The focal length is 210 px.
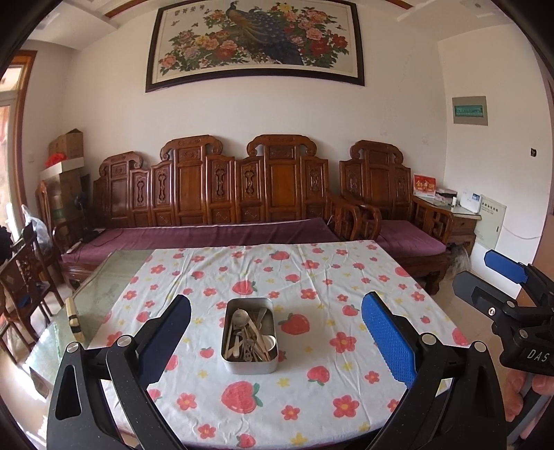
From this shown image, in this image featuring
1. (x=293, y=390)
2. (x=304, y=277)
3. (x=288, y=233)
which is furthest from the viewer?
(x=288, y=233)

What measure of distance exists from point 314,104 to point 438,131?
1332 millimetres

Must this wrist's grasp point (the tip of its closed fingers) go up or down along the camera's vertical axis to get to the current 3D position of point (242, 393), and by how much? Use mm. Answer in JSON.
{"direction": "down", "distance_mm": 289}

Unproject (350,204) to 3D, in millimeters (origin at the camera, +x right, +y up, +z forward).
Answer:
(416, 173, 1136)

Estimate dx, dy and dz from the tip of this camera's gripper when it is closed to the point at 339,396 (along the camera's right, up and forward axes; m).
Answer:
(0.129, -0.295, 0.199)

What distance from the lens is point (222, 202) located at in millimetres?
1536

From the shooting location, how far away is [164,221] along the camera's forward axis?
1.526 meters

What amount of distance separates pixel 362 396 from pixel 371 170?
5.328 feet

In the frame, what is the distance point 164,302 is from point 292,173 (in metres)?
1.253

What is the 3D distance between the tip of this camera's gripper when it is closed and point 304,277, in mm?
631

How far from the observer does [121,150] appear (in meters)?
1.400

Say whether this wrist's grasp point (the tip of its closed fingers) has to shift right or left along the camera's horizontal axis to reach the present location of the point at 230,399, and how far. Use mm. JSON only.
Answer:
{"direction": "left", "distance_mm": 94}

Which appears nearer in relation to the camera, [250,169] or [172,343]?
[172,343]

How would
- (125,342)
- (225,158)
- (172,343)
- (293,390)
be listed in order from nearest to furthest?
(125,342)
(172,343)
(293,390)
(225,158)

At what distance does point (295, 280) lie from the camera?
724 mm

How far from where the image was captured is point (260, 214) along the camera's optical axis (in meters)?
1.575

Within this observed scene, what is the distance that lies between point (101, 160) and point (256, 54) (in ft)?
5.404

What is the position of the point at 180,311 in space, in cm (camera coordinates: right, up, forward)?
(-5.1, -4.0, 10.0)

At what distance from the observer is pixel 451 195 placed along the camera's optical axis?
1.499 metres

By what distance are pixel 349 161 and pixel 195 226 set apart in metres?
1.291

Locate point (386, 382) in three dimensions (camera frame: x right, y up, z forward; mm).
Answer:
(242, -325, 341)

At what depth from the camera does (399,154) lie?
5.029 feet

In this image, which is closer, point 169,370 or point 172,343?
point 172,343

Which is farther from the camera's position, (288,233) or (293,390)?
(288,233)

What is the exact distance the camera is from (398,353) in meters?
0.068

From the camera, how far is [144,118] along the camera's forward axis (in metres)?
1.331

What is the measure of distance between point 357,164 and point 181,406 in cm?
176.7
